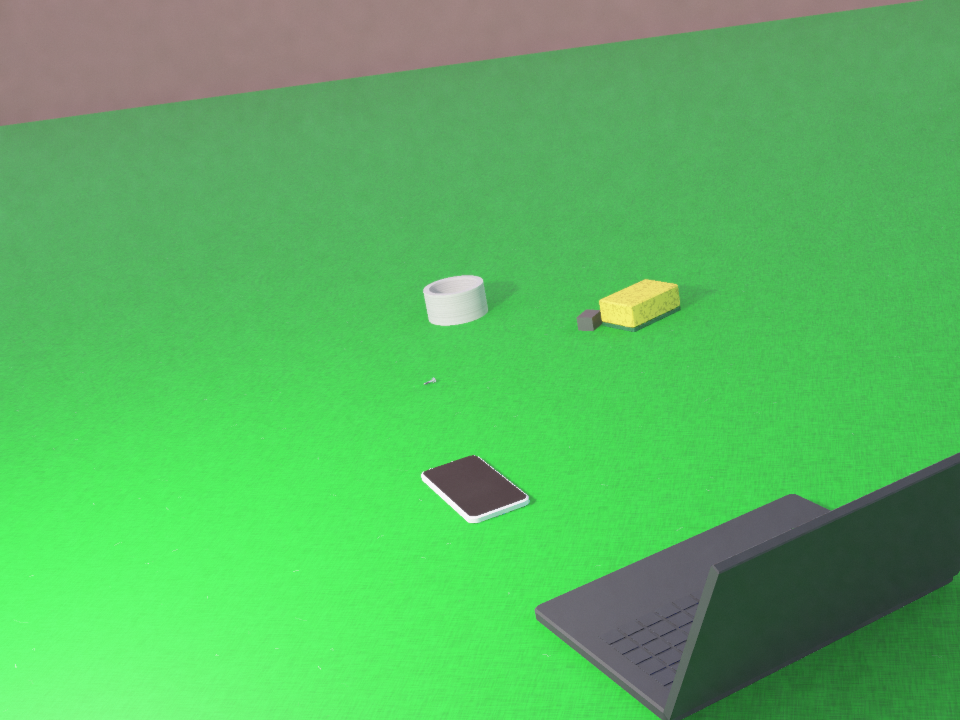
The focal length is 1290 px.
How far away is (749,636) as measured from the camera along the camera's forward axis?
93.4cm

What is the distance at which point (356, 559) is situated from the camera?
4.259 feet

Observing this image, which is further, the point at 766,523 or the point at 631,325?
the point at 631,325

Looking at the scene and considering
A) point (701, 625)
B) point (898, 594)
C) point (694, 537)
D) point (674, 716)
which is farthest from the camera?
point (694, 537)

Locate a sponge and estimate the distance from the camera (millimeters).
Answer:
[640, 305], 1780 millimeters

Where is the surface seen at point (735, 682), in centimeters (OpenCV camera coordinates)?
(19.5, 24.6, 98.1)

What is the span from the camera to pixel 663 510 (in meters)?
1.287

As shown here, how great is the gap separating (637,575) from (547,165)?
6.060ft

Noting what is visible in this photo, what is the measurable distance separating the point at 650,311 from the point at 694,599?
0.746 metres

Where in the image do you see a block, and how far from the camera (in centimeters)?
(589, 320), 181.3 centimeters

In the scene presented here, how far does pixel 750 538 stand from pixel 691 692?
26.6 centimetres

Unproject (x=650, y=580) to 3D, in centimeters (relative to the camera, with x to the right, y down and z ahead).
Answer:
(15.2, 19.6, 114.4)

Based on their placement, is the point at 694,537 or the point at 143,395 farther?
the point at 143,395

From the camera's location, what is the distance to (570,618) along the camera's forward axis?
1108mm

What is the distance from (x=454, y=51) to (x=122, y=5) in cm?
136.1

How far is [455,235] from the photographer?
2.445 metres

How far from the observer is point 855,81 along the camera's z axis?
321.4 centimetres

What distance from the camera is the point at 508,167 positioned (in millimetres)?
2941

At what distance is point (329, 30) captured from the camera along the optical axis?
4904mm
